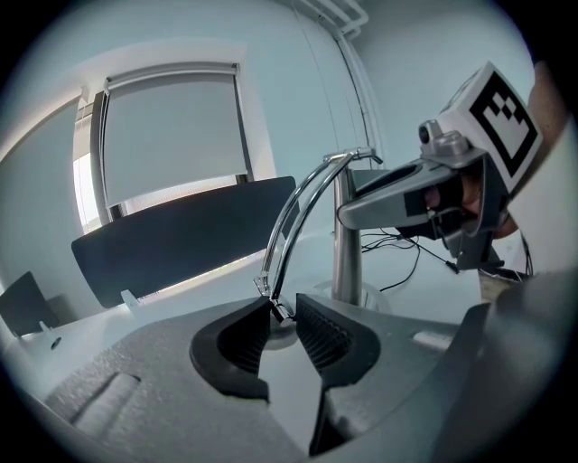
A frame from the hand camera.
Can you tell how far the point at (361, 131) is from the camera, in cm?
97.9 cm
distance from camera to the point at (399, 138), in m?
0.960 m
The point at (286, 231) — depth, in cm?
52.6 cm
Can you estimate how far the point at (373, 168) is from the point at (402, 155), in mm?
364 mm
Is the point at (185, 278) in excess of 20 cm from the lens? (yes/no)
yes
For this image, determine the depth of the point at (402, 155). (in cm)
100.7 cm
